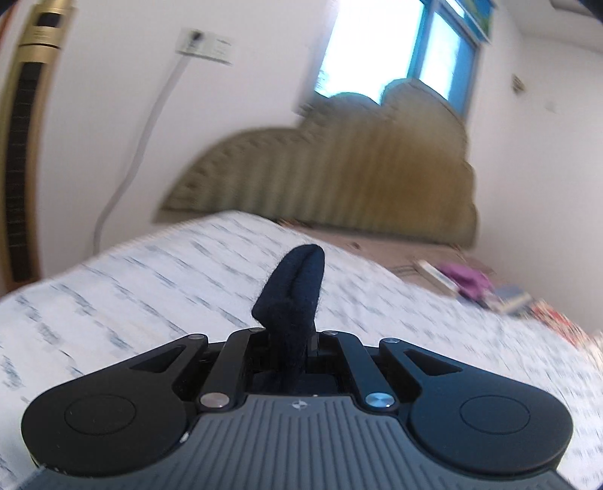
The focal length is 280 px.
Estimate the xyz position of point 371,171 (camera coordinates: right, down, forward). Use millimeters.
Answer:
(290, -323, 1052)

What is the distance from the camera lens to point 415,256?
3.757 ft

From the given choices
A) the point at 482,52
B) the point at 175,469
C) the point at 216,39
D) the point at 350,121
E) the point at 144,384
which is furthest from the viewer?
the point at 482,52

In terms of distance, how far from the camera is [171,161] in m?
0.733

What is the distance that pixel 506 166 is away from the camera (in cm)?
165.9

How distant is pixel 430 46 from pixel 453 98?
0.366m

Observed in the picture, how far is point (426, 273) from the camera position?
0.895 m

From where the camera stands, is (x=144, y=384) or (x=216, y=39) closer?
(x=144, y=384)

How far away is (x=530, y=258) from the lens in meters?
1.479

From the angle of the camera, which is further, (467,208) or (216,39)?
(467,208)

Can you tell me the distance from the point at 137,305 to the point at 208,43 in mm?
748

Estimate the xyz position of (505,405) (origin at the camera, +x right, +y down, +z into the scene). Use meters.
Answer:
(0.052, 0.038, 0.048)

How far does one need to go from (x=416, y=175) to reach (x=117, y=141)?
119.6 cm

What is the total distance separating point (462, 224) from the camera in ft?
5.296

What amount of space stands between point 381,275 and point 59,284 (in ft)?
2.182

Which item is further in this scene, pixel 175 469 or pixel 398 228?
pixel 398 228

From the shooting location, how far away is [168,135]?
694 millimetres

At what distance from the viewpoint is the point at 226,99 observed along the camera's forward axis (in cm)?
73.2

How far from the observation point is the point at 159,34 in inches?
21.03

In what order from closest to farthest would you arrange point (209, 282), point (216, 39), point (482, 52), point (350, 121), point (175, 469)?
point (175, 469)
point (209, 282)
point (216, 39)
point (350, 121)
point (482, 52)

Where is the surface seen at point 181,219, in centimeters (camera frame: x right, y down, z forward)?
(-36.6, -10.6, 82.8)

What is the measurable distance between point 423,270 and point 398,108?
651 mm

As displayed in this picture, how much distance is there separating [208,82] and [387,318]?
0.776 metres
